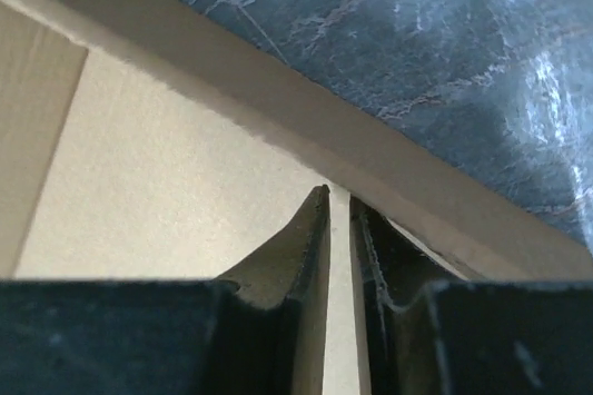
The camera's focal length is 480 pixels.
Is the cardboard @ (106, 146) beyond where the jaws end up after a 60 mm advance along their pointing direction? no
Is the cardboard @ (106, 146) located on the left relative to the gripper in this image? yes
